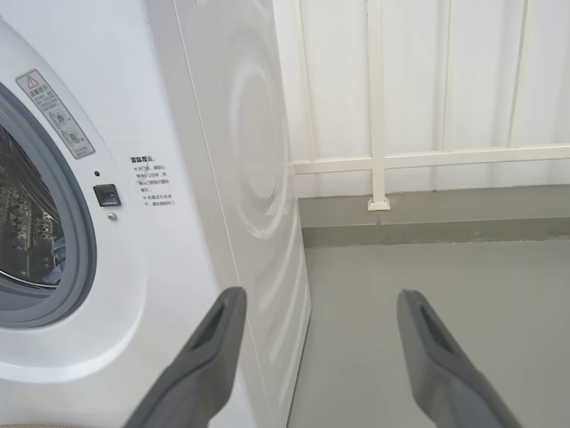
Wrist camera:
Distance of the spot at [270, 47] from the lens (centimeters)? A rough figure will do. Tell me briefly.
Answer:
Somewhere near 54cm.
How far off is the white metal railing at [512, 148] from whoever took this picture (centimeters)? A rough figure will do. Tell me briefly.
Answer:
97cm, roughly.
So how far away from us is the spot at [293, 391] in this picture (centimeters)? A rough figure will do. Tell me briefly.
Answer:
Close to 62cm.
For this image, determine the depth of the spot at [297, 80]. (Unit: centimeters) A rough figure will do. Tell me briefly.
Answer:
I'd say 101cm.
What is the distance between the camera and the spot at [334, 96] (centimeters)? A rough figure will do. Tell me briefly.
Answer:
I'd estimate 101cm.
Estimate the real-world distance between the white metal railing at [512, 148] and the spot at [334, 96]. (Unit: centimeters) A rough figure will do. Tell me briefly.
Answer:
Approximately 49cm.
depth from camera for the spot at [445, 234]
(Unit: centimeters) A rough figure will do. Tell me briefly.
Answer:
The camera is 98cm from the spot at [445, 234].
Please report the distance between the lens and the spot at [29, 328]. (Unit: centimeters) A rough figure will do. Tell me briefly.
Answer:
Its depth is about 48cm.
